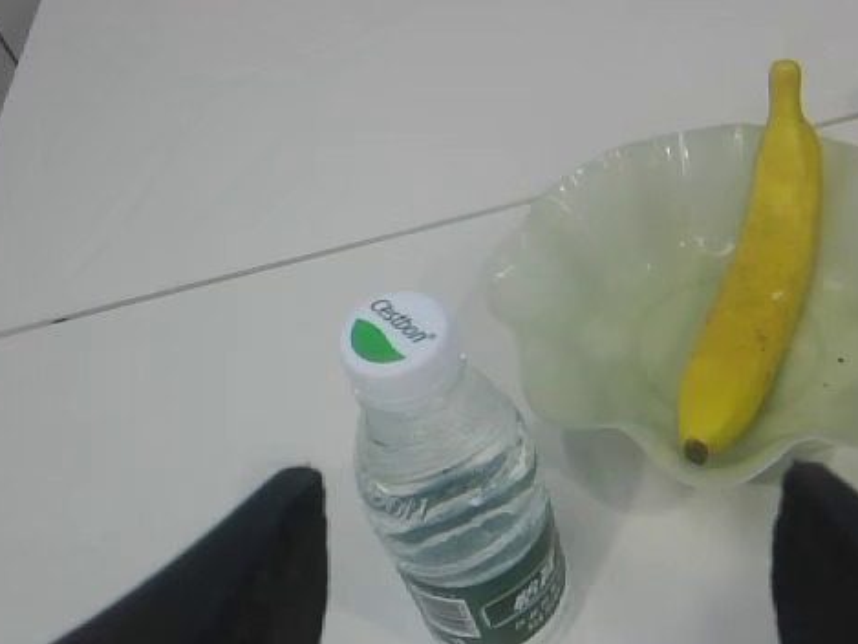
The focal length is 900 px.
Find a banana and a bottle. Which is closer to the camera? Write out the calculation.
Banana: at (752, 321), depth: about 41.1 cm
Bottle: at (447, 478), depth: about 26.6 cm
Comparison: 26.6 < 41.1
Answer: bottle
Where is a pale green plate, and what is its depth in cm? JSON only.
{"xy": [606, 280], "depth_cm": 47.5}
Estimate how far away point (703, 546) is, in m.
0.38
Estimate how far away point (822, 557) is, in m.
0.10
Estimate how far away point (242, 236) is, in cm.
56.4
